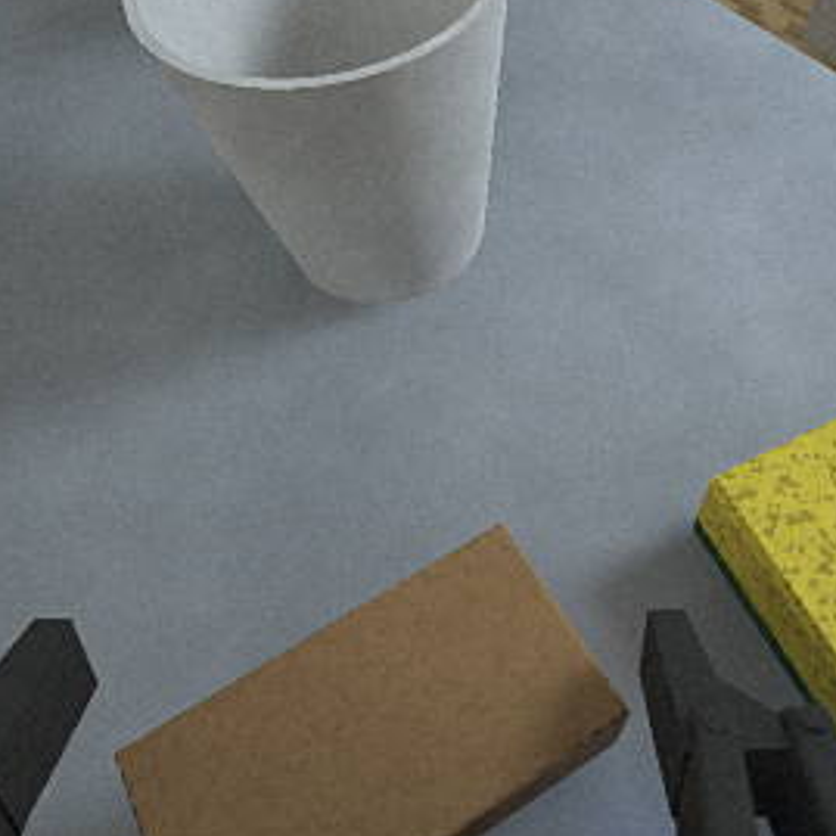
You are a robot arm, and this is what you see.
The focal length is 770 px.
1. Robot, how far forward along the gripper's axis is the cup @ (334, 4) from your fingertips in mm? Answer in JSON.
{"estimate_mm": 166}
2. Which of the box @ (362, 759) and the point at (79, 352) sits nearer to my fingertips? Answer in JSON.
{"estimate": "box @ (362, 759)"}
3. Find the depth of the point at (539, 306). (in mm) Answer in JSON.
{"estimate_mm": 241}
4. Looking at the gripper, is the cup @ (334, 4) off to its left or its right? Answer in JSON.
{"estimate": "left"}
